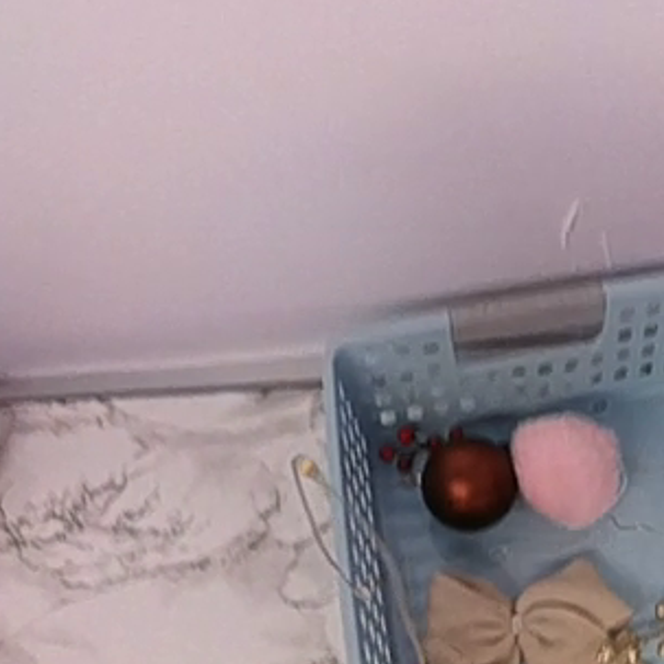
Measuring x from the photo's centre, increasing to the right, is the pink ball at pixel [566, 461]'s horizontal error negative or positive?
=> positive
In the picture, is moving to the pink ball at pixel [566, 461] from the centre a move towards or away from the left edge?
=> away from
